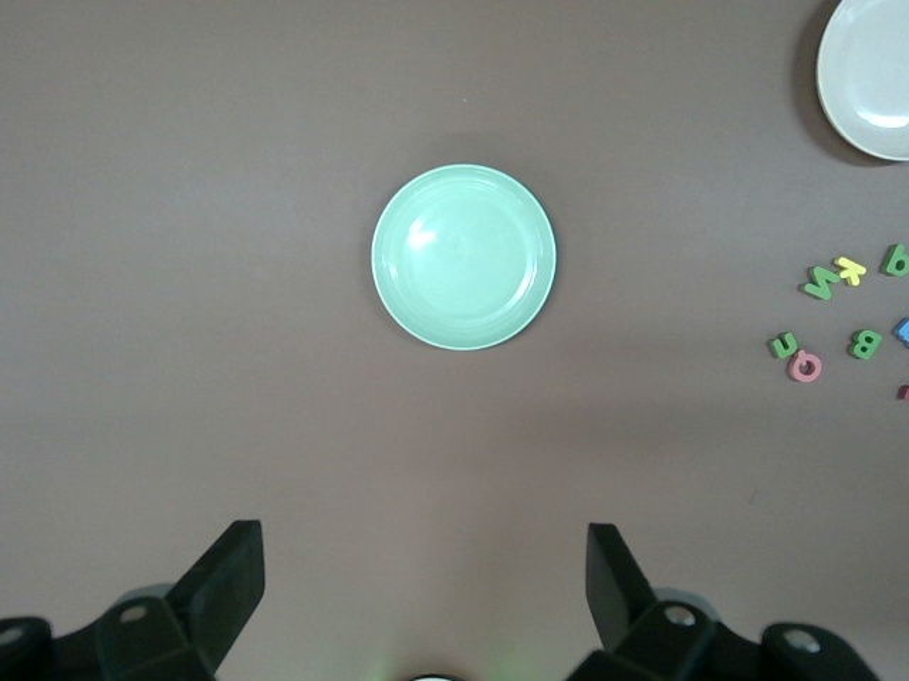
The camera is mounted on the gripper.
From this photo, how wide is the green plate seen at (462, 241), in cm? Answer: Around 20.0 centimeters, I'd say.
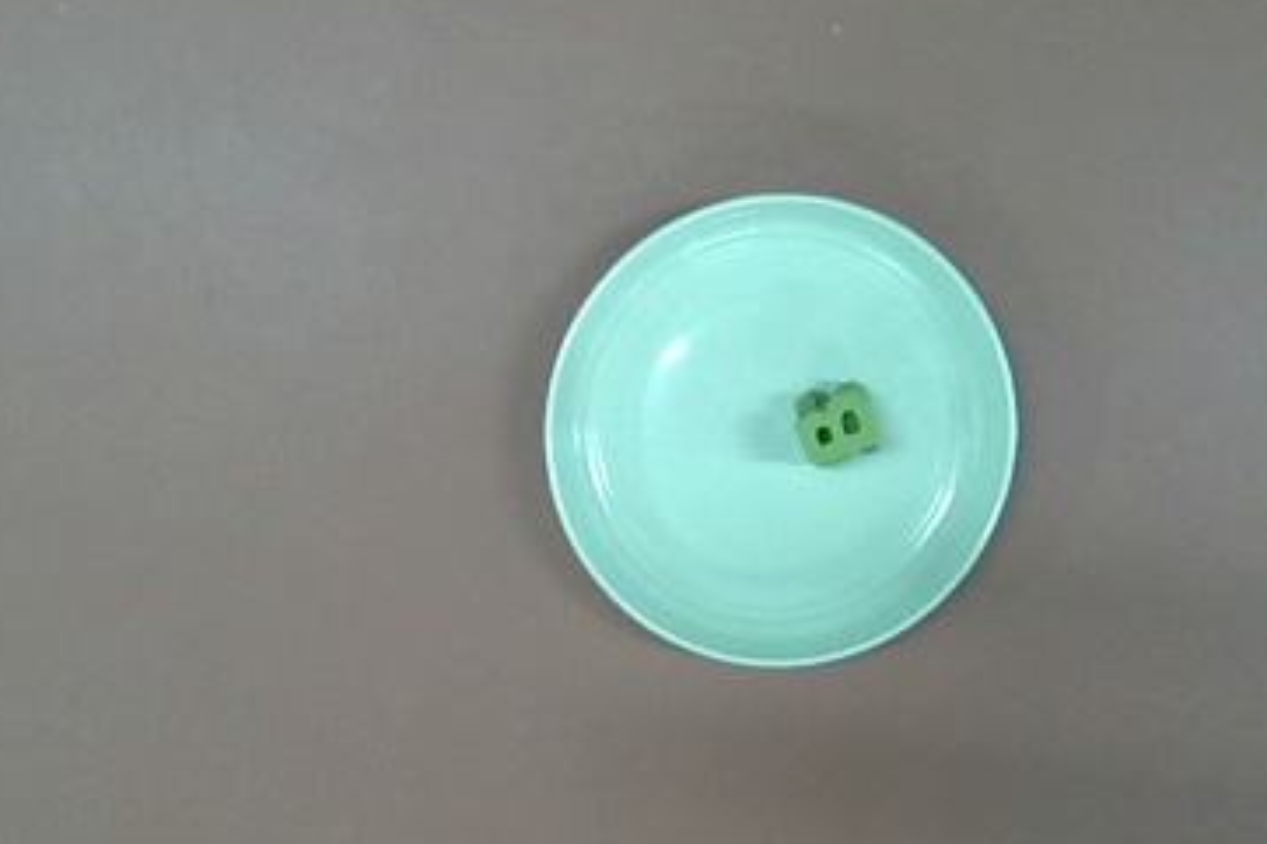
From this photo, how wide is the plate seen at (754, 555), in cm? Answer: Around 20.0 centimeters, I'd say.
